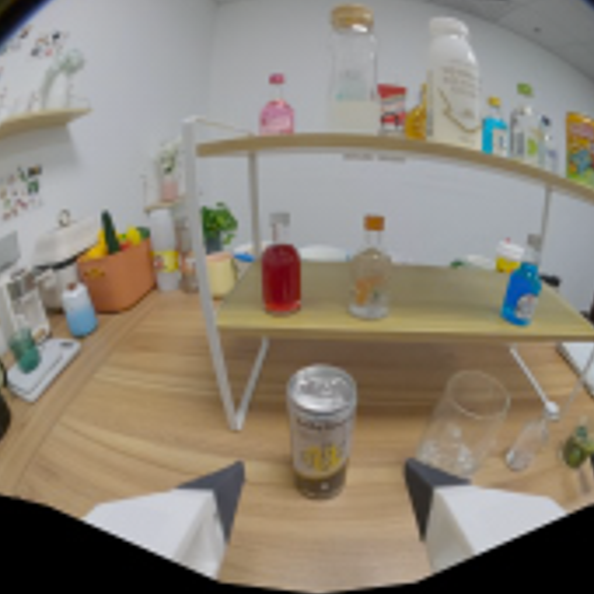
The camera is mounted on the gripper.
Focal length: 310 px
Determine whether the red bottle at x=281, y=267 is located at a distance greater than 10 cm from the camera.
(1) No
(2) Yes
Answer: 2
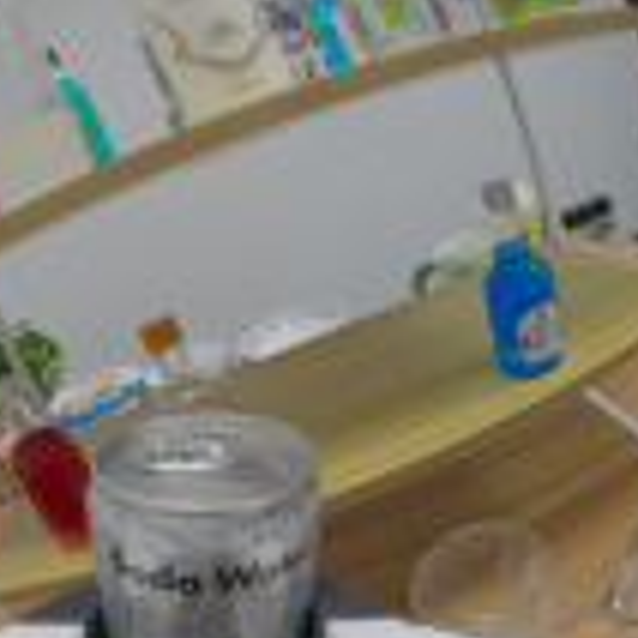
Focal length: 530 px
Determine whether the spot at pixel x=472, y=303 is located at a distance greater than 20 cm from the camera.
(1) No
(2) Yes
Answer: 2
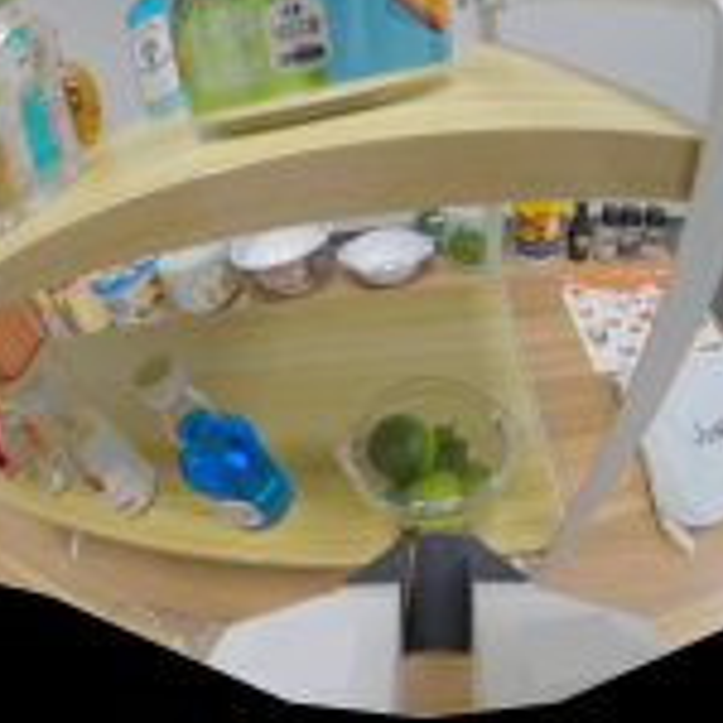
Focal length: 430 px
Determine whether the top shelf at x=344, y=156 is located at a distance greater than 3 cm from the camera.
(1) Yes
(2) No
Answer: 1
